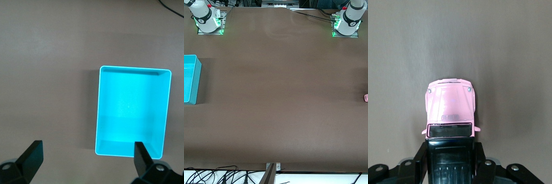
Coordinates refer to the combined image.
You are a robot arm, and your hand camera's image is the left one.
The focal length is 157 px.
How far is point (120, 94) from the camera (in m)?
0.633
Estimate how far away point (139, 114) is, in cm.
63.7
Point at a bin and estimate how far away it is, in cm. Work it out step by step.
Position in the image: (133, 111)
Edges: (97, 110), (167, 114)
Size in pixels = √((167 − 97)² + (114 − 110)²) = 70 px
True size ≈ 26.2 cm
Depth = focal length × true size ÷ size in pixels = 157 × 26.2 ÷ 70 = 58.8 cm
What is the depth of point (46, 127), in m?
0.658
